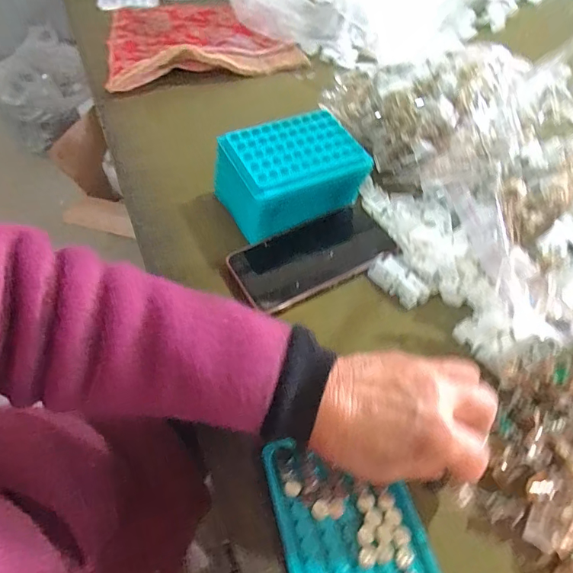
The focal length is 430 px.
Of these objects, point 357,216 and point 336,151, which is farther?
point 357,216

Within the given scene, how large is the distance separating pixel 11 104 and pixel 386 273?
1.545 meters

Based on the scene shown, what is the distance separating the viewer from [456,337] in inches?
15.57

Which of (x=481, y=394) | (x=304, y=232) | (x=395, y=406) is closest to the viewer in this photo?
(x=395, y=406)

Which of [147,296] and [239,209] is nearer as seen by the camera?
[147,296]

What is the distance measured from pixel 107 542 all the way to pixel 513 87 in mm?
629

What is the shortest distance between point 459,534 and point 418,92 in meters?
0.429

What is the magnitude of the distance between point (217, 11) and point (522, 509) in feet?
2.480

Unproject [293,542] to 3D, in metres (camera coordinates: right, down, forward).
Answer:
(0.005, 0.175, 0.290)

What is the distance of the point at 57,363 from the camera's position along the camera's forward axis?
0.814 feet

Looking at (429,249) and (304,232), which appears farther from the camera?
(304,232)

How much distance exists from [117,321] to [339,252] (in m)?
0.307

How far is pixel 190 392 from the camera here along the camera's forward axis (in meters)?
0.254

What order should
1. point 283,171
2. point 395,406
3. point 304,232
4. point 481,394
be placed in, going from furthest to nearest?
point 304,232 → point 283,171 → point 481,394 → point 395,406

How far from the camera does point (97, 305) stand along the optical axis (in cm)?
25.2

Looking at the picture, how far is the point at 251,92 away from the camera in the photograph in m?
0.629

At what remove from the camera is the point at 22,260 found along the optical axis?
0.245m

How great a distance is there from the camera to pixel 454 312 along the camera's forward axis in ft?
1.353

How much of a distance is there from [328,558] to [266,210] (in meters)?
0.282

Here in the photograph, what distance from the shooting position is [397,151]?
47.3 centimetres

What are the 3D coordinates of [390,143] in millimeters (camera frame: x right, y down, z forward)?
(116, -159, 474)

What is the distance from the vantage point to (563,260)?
13.51 inches

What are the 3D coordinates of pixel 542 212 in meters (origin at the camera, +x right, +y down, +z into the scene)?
(0.215, -0.063, 0.358)
